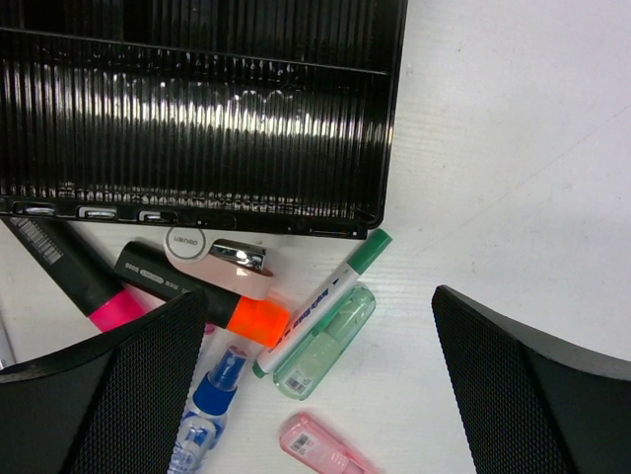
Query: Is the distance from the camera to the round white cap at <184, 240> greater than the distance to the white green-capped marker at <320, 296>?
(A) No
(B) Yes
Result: (A)
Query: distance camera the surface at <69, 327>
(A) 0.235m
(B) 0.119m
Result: (A)
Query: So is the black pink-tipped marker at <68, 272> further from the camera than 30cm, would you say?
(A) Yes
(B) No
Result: (B)
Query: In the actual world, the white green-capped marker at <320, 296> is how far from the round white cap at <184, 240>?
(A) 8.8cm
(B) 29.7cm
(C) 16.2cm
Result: (A)
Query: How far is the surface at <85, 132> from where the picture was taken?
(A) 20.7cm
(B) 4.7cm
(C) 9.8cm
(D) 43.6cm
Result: (A)
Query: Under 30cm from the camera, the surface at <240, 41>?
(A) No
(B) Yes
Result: (B)
